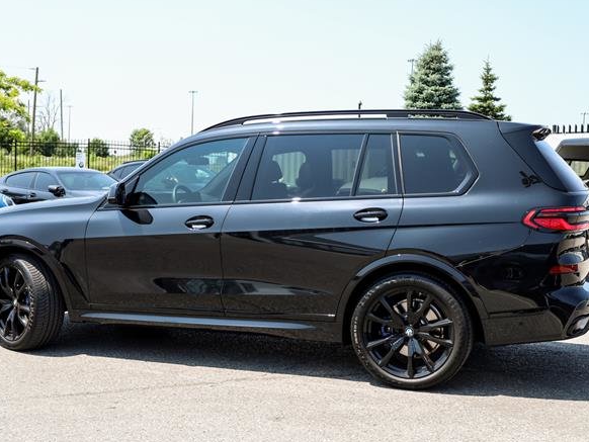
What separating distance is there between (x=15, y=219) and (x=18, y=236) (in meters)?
0.17

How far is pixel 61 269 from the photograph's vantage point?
6001mm

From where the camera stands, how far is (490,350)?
6219 mm

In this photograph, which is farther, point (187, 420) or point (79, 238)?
point (79, 238)

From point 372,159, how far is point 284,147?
25.6 inches

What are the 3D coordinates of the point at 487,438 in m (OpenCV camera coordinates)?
(1.03, 1.16, 4.17)

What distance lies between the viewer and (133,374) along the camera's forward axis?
5499 millimetres

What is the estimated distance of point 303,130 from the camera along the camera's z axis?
5.52 metres

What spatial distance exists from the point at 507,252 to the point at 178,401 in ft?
7.29

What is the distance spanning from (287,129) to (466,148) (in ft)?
4.11

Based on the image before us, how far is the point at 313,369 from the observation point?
5.65 meters

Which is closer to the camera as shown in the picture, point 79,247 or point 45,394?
point 45,394

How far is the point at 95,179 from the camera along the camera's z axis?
15504 mm

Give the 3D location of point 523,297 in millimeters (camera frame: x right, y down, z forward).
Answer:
(1407, 472, 4824)

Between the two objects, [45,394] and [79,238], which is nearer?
[45,394]

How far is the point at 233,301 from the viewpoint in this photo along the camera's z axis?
214 inches

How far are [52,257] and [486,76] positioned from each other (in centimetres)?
4341

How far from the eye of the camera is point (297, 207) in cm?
532

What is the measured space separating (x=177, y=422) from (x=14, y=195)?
12.3 metres

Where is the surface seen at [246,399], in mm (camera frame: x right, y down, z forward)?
(-300, 1111, 4893)

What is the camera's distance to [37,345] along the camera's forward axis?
240 inches
